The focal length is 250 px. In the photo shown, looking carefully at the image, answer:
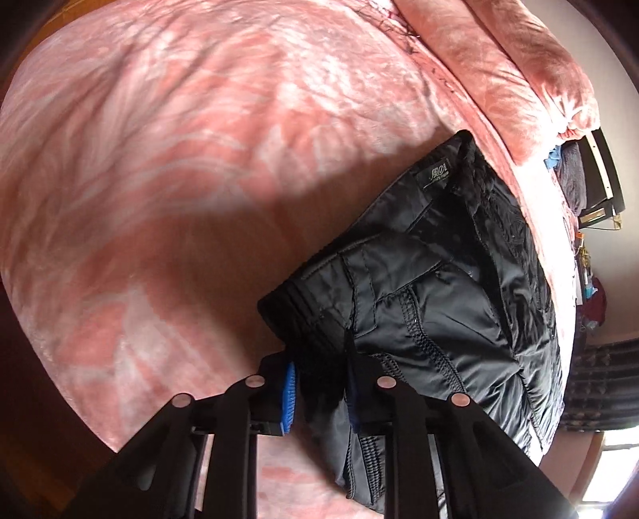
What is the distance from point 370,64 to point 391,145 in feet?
0.484

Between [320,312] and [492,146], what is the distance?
1.537 feet

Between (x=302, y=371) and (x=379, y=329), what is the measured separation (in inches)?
2.10

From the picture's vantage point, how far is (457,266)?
0.572ft

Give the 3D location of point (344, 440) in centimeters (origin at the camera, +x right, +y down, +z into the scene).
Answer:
(1.3, 8.9, 10.6)

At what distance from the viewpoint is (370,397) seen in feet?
0.243

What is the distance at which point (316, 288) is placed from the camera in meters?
0.107

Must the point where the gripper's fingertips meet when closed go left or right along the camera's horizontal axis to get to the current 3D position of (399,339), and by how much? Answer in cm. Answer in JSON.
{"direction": "right", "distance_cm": 4.9}

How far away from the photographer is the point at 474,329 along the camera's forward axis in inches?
6.60

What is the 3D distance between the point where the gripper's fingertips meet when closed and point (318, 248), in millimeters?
50

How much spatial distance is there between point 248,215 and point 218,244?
23 mm

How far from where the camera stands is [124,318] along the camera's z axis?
91 mm

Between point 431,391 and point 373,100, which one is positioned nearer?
point 431,391

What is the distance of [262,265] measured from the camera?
5.06 inches

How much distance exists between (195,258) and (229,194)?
41 mm

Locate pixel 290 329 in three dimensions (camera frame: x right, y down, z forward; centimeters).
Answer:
(-1.3, 2.6, 10.6)

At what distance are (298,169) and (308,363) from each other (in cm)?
11.5

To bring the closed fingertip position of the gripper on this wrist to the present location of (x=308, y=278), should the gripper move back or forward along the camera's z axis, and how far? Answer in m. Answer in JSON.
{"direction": "back", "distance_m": 0.023}

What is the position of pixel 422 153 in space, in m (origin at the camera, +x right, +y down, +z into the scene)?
(0.102, -0.116, 0.207)

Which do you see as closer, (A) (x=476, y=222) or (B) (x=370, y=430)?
(B) (x=370, y=430)

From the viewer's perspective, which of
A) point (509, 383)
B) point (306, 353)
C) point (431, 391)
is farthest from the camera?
point (509, 383)

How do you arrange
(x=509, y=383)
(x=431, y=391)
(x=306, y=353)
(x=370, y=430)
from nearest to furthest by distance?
1. (x=370, y=430)
2. (x=306, y=353)
3. (x=431, y=391)
4. (x=509, y=383)

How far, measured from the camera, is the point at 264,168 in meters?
0.137

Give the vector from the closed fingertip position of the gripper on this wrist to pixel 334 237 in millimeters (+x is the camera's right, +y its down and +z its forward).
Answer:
(9, -55, 19)

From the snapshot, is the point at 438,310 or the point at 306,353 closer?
the point at 306,353

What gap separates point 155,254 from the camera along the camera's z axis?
0.343ft

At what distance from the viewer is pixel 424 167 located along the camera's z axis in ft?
0.593
